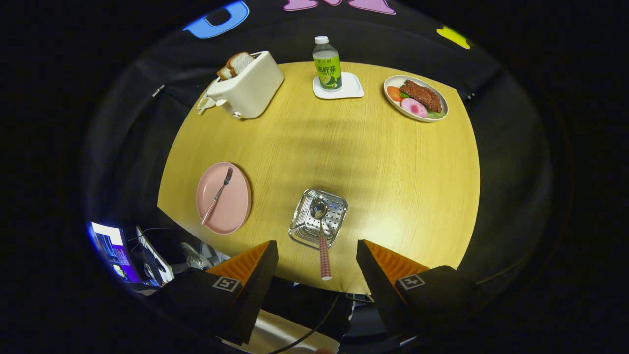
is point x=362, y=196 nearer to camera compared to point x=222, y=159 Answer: Yes
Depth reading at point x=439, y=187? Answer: 0.300 m or so.
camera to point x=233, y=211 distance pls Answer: 0.367 m, roughly.
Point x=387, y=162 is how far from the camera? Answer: That's 0.333 m.
